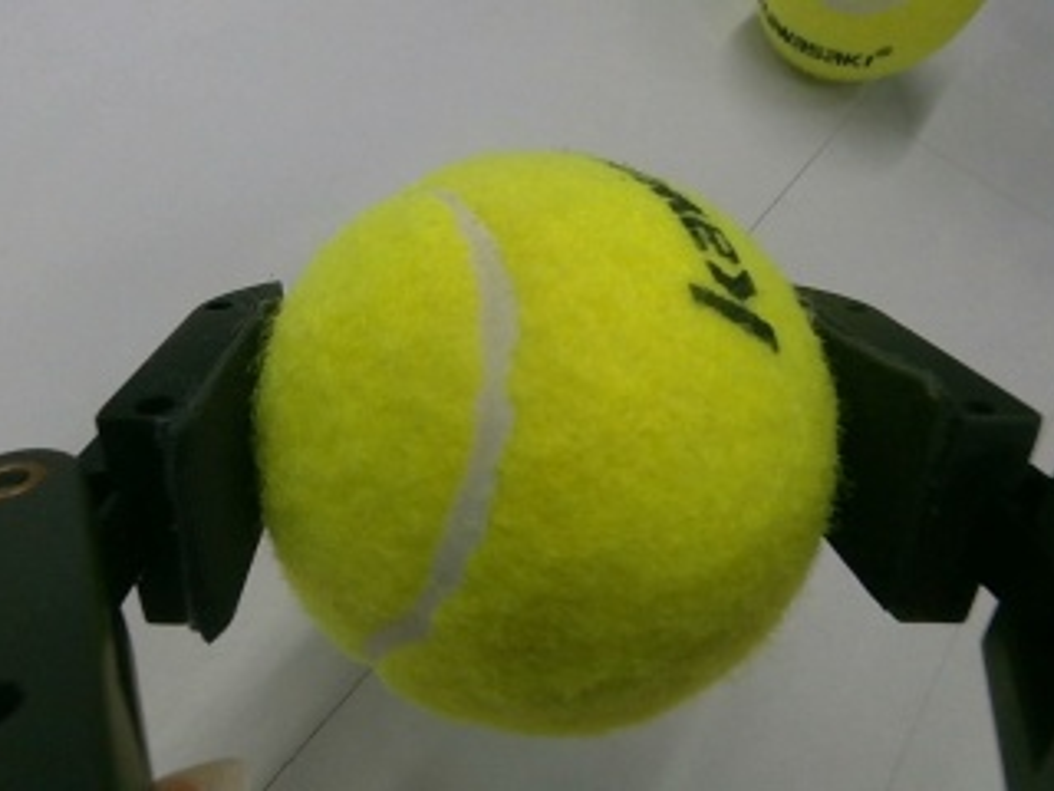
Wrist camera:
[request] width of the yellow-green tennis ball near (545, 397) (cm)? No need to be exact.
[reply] roughly 7 cm
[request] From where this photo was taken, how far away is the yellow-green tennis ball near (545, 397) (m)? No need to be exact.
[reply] roughly 0.07 m
